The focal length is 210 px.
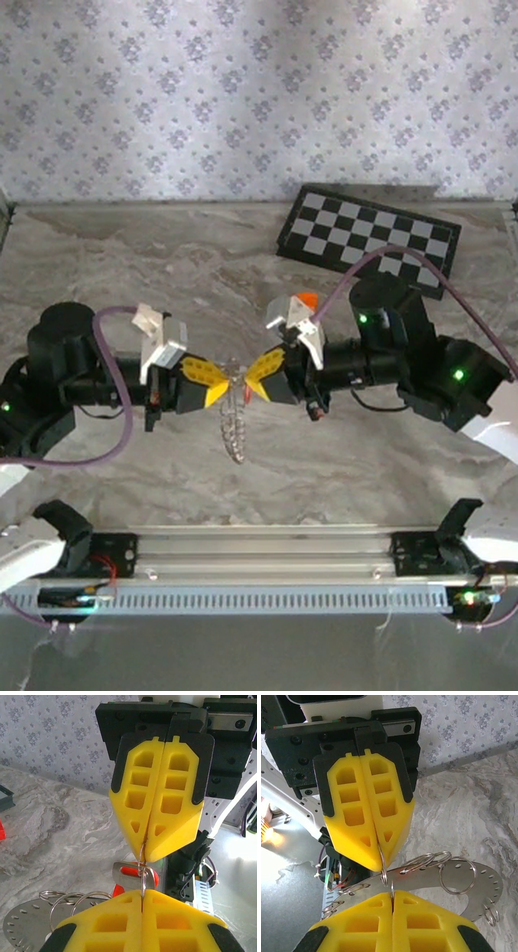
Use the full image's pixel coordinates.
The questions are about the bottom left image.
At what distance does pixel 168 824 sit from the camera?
0.104 metres

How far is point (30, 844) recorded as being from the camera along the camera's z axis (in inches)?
20.51

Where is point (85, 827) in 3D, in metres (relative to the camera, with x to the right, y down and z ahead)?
(-0.122, 0.012, 0.610)

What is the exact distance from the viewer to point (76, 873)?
19.07 inches

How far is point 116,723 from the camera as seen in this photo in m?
0.138

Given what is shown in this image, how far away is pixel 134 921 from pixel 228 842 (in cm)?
72.3

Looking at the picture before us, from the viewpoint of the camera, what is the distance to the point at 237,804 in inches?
29.94

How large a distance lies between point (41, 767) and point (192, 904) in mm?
725

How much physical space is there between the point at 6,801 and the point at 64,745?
305 mm

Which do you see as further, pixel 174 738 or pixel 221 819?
pixel 221 819

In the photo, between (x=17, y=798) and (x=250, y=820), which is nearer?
(x=17, y=798)

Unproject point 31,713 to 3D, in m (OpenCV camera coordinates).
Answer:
(-0.328, -0.372, 0.723)

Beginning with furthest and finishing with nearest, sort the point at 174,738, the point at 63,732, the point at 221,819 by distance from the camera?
the point at 63,732, the point at 221,819, the point at 174,738

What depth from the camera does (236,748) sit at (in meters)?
0.136

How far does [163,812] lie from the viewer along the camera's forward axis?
115 mm

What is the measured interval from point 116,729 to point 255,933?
0.532 metres

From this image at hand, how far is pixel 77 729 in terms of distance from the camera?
72.3cm
